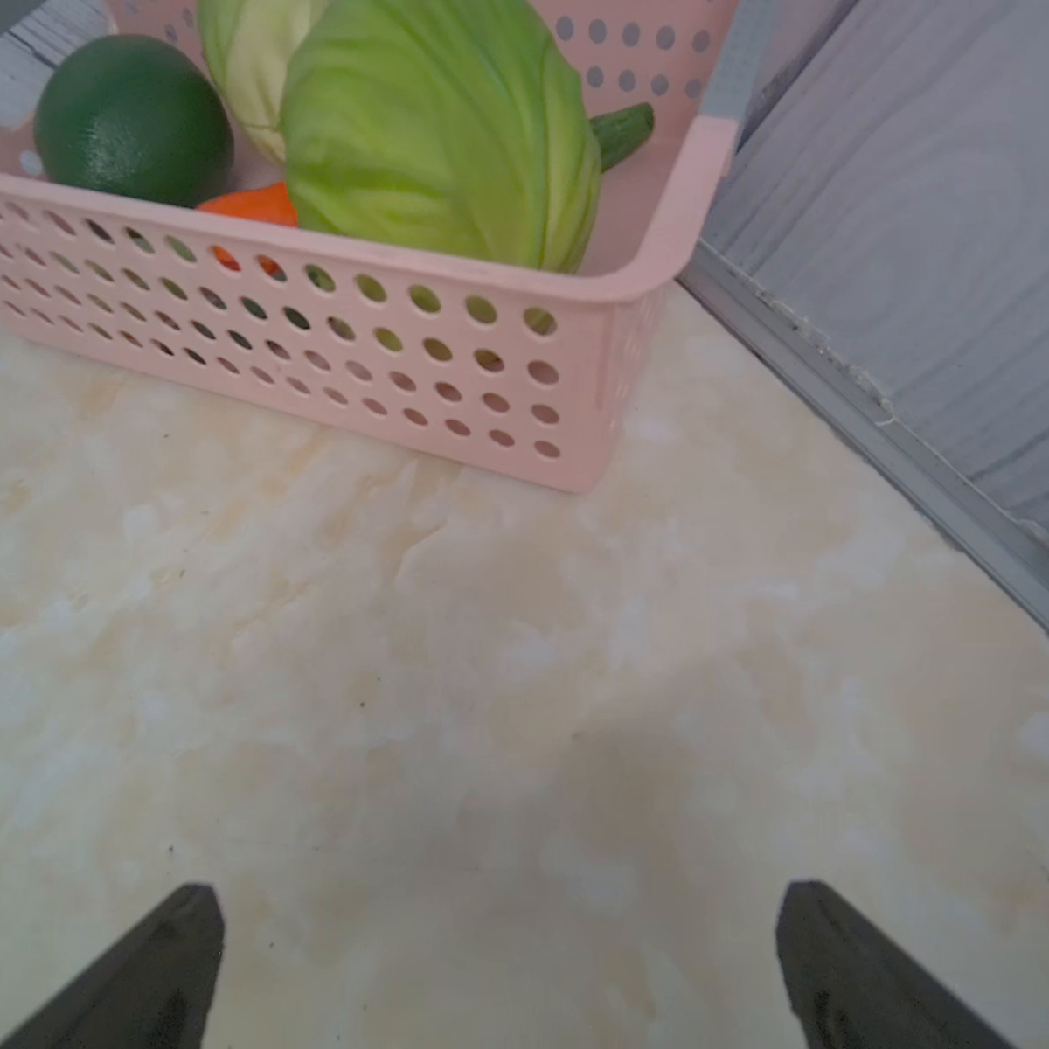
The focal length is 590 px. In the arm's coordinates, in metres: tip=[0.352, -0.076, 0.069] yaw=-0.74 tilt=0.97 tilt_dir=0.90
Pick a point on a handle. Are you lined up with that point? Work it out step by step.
Handle: pixel (725, 100)
Where the gripper would land if lowered vertically: (524, 878)
Gap right in the picture ≈ 0.055 m
Gap up in the picture ≈ 0.150 m
Picture right, in the arm's axes = (cos(yaw), sin(yaw)) = (cos(-0.74), sin(-0.74)) = (0.738, -0.674)
Picture up, in the arm's axes = (-sin(yaw), cos(yaw)) = (0.674, 0.738)
Move = gap right * picture right + gap up * picture up = 0.055 * (0.738, -0.674) + 0.150 * (0.674, 0.738) = (0.142, 0.074) m
Target = tip + move = (0.352, -0.076) + (0.142, 0.074) = (0.494, -0.002) m
Distance to move = sqrt(0.142^2 + 0.074^2) = 0.160 m
Lined up (within 0.02 m)? 0.160 >= 0.02, so no
